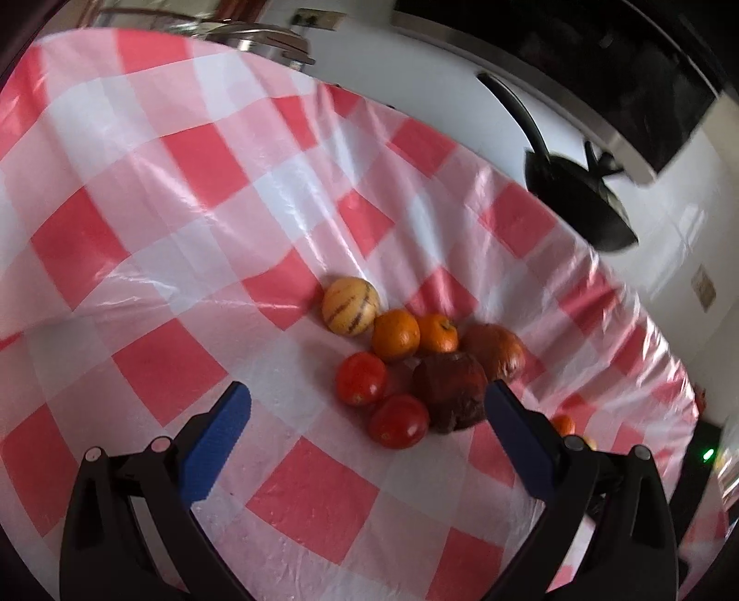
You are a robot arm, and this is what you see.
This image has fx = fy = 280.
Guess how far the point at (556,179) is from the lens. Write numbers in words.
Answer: Fourteen inches.
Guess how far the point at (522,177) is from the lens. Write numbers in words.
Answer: Twenty-seven inches.
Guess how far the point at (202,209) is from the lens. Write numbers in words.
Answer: Five inches.
